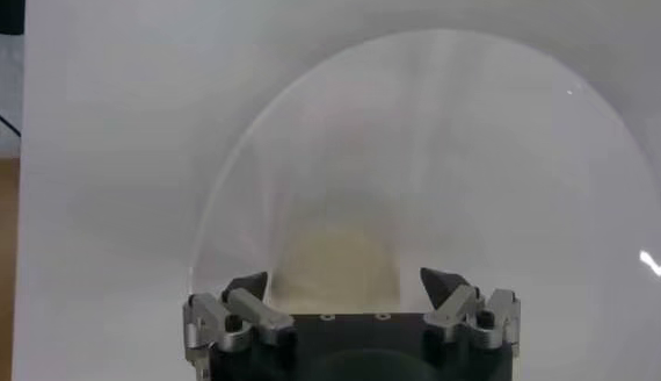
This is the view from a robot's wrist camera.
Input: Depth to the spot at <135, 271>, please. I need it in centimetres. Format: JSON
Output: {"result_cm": 23.1}
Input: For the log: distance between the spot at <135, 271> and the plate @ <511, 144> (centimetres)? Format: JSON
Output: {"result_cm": 25.4}
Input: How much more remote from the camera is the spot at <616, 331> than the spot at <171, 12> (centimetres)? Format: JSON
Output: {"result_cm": 3.6}
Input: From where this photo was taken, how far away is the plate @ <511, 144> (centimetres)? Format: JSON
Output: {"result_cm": 25.4}
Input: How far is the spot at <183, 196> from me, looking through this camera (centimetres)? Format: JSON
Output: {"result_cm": 23.4}
